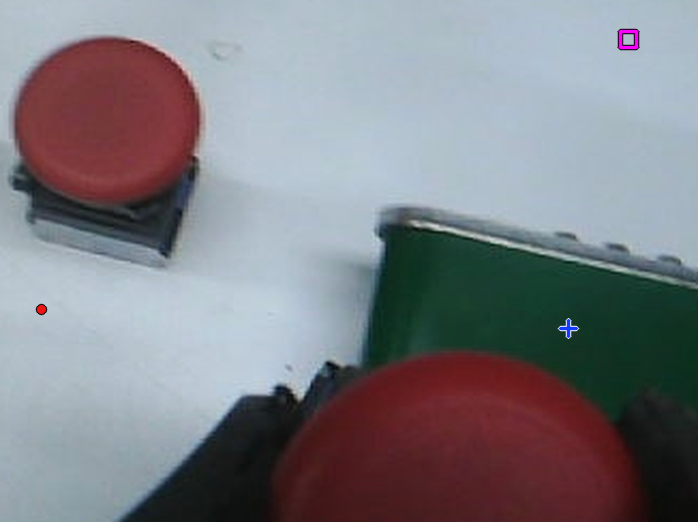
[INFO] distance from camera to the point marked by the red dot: 29.3 cm
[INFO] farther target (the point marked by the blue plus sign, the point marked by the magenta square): the point marked by the magenta square
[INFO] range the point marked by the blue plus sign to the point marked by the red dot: 14.2 cm
